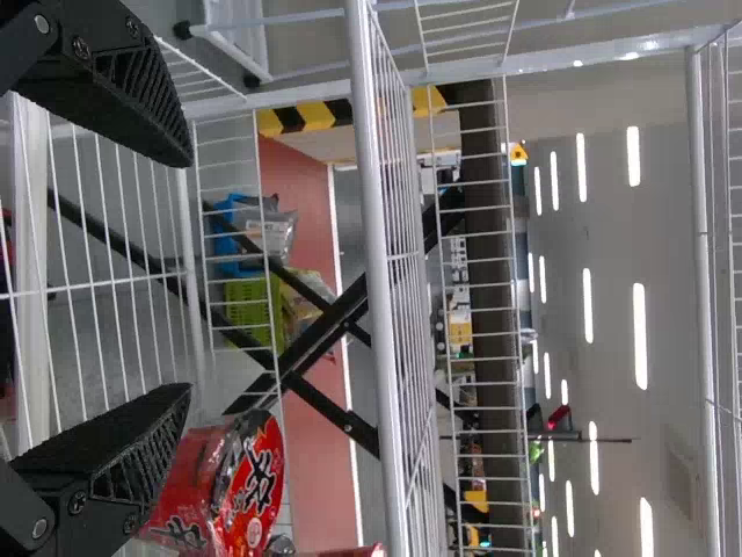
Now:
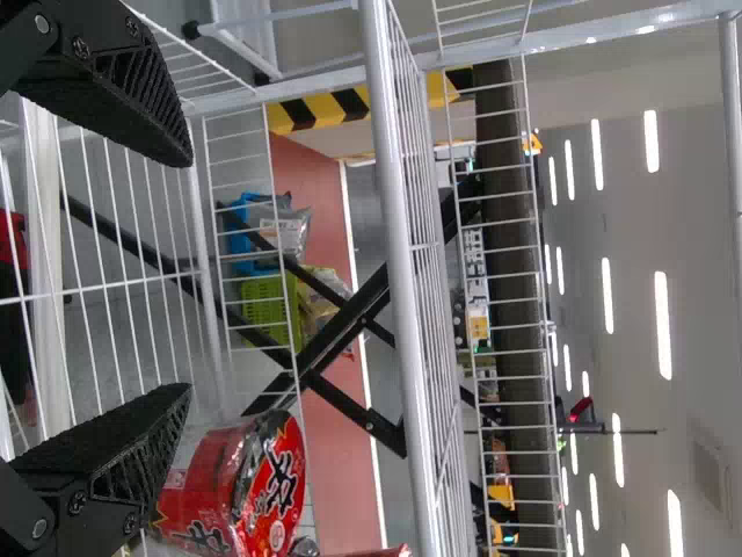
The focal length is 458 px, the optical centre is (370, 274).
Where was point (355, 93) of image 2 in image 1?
[345, 101]
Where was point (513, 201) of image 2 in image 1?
[492, 214]
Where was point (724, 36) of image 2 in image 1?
[689, 67]
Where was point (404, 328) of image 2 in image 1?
[379, 339]
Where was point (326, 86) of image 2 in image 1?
[316, 96]
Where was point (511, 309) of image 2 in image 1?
[489, 317]
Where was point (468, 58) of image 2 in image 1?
[453, 76]
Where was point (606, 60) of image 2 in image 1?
[590, 78]
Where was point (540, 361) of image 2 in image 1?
[514, 369]
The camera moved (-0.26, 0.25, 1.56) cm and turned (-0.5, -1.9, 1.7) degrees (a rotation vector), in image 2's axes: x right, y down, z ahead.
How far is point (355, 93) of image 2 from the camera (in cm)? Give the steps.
In image 1: (345, 101)
Lens distortion: small
Without the rotation = (345, 101) rotated by (0.5, 1.9, -1.7) degrees = (355, 97)
Parallax in y = 97 - 93 = 4 px, too small to triangulate
Estimated depth ≈ 150.1 cm
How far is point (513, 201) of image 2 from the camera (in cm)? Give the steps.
In image 1: (492, 214)
Lens distortion: small
Without the rotation = (492, 214) rotated by (0.5, 1.9, -1.7) degrees = (507, 205)
Parallax in x = 507 - 513 = -6 px, too small to triangulate
Estimated depth ≈ 45.1 cm
